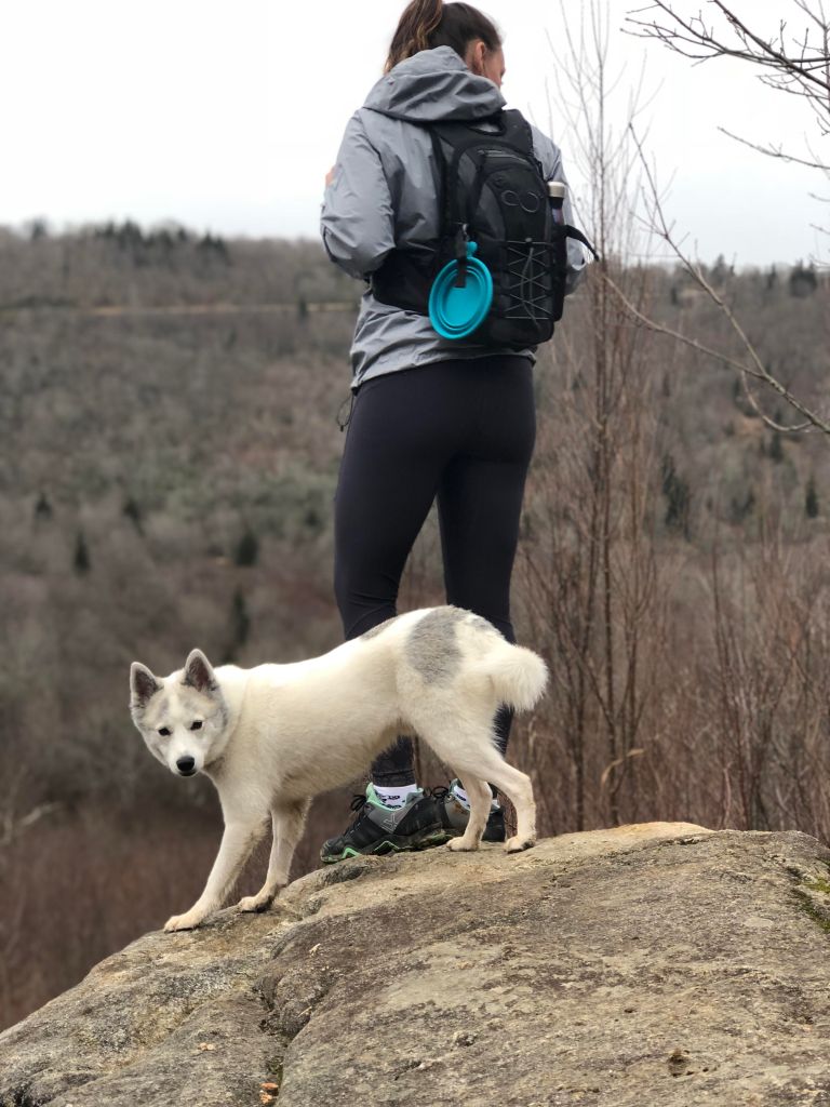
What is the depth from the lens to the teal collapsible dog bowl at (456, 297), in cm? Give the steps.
Opposite edges: (465, 243), (465, 340)
Actual size across the line of sight: about 32.0 cm
Apparent size = 340 - 243 = 97 px
Focal length: about 1400 px
Depth = focal length * actual size / apparent size = 1400 * 32.0 / 97 = 461.9 cm
